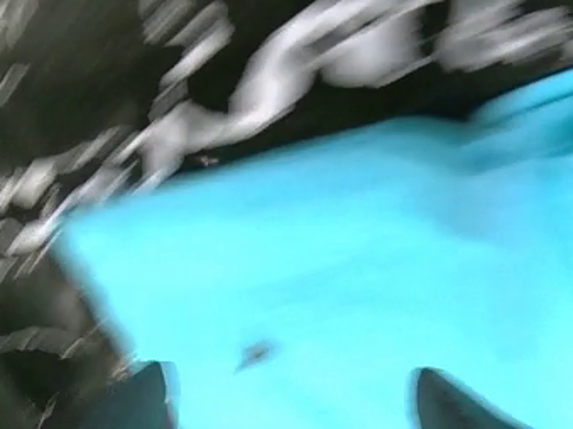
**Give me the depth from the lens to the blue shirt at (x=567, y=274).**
It's roughly 21.0cm from the lens.

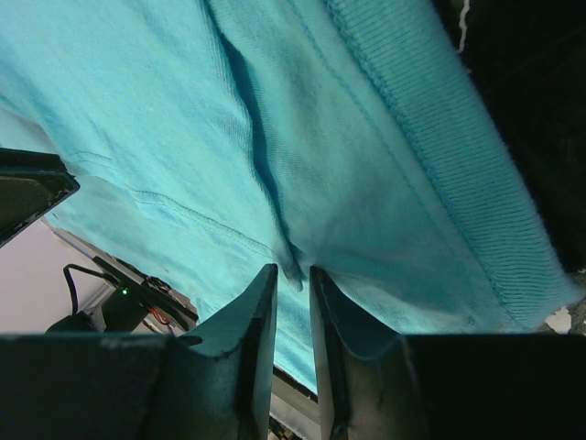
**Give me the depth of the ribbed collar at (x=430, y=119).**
It's roughly 6.8cm from the lens.

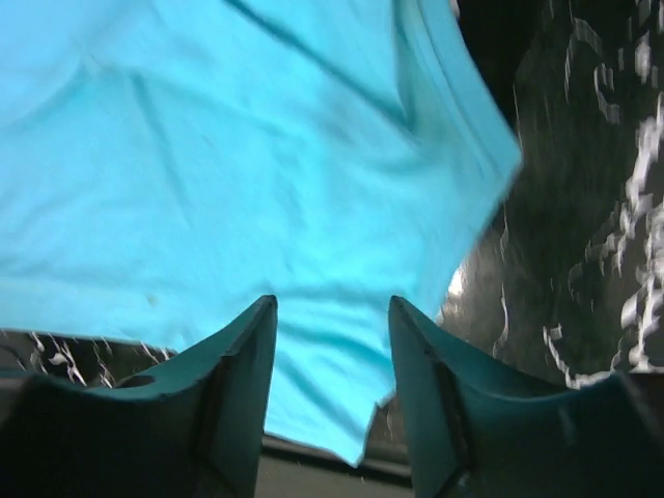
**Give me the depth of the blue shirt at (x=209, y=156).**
It's roughly 26.5cm from the lens.

